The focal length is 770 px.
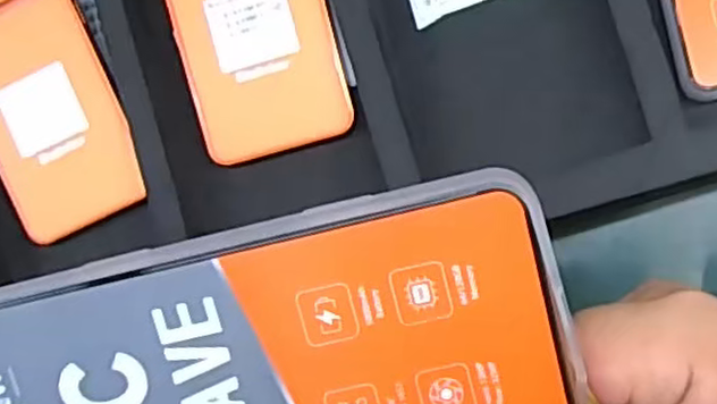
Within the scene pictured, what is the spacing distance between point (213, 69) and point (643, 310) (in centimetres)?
25.4

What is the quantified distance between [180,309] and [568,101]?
0.703 ft

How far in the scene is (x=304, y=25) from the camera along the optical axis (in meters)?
0.375

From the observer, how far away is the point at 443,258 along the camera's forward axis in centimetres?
19.2

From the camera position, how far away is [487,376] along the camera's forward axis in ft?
0.639

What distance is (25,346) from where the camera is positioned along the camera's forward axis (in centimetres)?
21.3

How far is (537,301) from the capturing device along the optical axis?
18.9 cm

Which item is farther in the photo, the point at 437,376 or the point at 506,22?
the point at 506,22

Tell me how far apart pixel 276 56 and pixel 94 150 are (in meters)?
0.105

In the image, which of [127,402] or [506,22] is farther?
[506,22]

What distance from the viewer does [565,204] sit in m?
0.325

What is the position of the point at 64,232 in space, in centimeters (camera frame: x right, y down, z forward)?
(-15.1, 1.6, 41.8)

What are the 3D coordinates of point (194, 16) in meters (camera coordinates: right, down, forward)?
(-0.078, -0.090, 0.390)

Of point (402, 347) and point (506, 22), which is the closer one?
point (402, 347)

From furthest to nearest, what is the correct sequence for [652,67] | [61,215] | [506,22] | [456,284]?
[61,215] → [506,22] → [652,67] → [456,284]

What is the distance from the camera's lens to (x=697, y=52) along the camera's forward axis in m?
0.323

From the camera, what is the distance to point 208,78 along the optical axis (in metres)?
0.389

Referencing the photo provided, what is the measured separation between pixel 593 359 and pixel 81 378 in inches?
5.39

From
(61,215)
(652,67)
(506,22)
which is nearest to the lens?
(652,67)

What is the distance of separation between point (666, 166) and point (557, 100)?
61mm

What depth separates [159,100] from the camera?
1.293ft

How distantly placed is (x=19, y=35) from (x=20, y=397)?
25.7 centimetres

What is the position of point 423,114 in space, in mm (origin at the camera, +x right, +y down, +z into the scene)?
(31, -41, 361)
